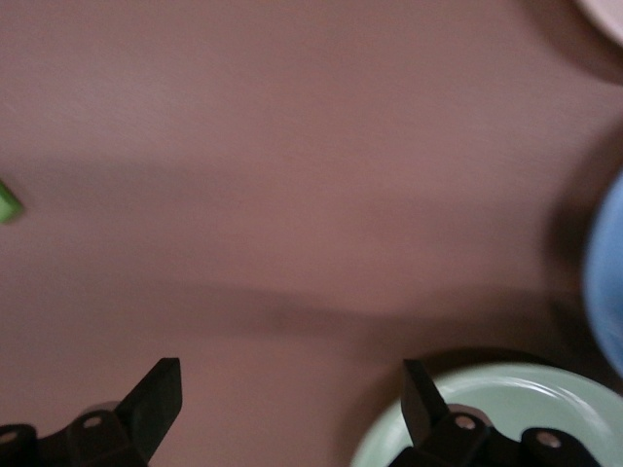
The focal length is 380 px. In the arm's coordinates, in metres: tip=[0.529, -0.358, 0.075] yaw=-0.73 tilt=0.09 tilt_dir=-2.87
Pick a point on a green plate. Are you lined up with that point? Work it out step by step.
Green plate: pixel (522, 396)
Going straight down, the gripper lands at: (304, 312)
Error right in the picture ≈ 0.142 m
Error up in the picture ≈ -0.057 m
Picture right, in the arm's axes = (cos(yaw), sin(yaw)) = (cos(-0.73), sin(-0.73)) = (0.745, -0.667)
Picture up, in the arm's axes = (-sin(yaw), cos(yaw)) = (0.667, 0.745)
Move = error right · picture right + error up · picture up = 0.142 · (0.745, -0.667) + (-0.057) · (0.667, 0.745) = (0.068, -0.137) m
Target = tip + move = (0.529, -0.358) + (0.068, -0.137) = (0.597, -0.495) m
Length of the move = √(0.068² + (-0.137)²) = 0.153 m
Lined up (within 0.02 m)? 0.153 ≥ 0.02, so no
